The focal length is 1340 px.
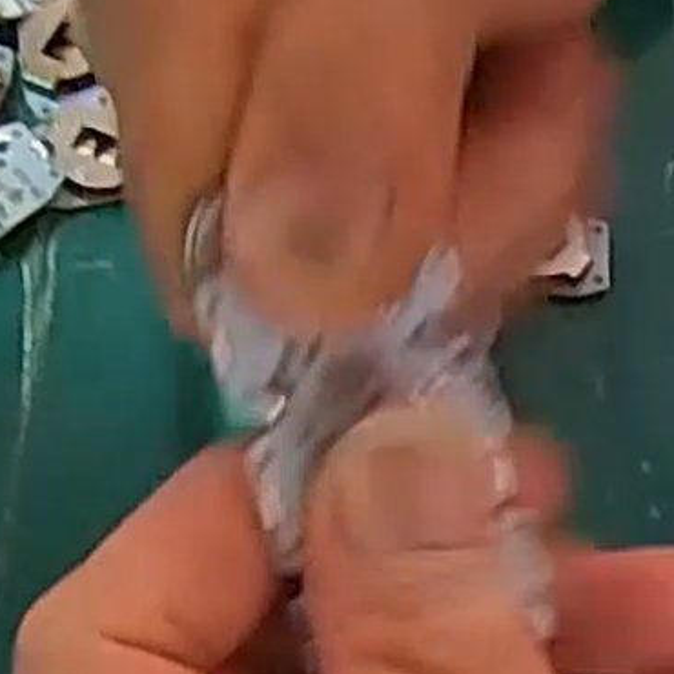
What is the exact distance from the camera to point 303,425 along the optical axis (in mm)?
150

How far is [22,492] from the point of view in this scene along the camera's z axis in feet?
0.770

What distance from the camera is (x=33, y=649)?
0.449 feet

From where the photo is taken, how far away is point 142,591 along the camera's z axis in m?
0.138

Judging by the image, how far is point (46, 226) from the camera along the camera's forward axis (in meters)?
0.251

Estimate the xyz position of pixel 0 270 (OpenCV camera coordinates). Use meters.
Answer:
(-0.062, -0.012, 0.250)

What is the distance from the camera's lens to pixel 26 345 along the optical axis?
0.804 ft

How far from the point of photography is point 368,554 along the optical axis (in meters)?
0.141

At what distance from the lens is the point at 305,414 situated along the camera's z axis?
5.90 inches

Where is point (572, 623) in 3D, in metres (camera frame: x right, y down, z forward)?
(0.028, 0.034, 0.157)

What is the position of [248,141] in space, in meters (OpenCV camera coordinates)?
(-0.010, -0.021, 0.148)

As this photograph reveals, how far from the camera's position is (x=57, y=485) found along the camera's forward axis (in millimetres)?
235
